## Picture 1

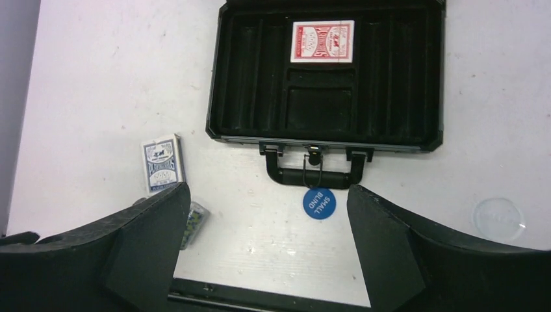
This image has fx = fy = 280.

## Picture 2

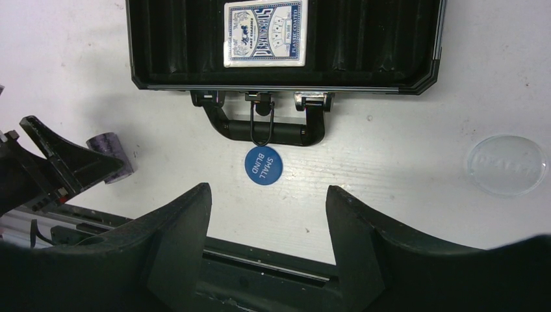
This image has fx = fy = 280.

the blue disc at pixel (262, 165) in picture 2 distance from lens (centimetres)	34.3
